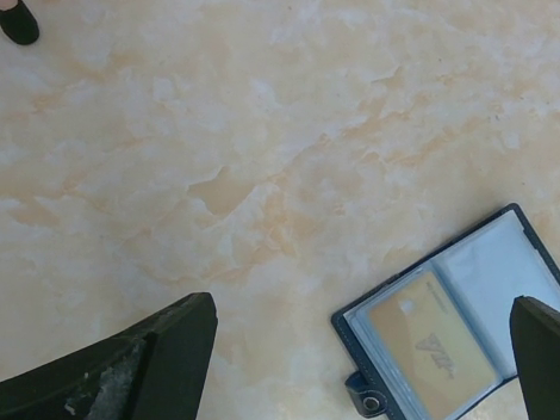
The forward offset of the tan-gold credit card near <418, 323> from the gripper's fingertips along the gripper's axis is 97 millimetres.
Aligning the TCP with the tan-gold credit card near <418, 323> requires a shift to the right.
